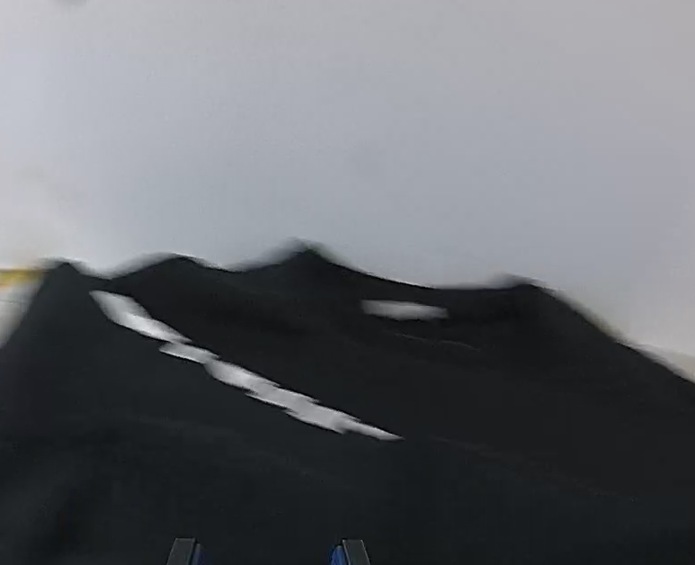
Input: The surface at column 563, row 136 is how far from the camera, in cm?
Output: 34.9
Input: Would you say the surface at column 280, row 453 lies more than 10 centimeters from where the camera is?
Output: yes
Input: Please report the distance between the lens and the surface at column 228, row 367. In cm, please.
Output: 32.5
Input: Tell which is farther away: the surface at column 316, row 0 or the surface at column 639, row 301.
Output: surface at column 639, row 301
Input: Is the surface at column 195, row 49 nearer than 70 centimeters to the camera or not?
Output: yes
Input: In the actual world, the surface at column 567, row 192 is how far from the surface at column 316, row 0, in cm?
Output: 20.6
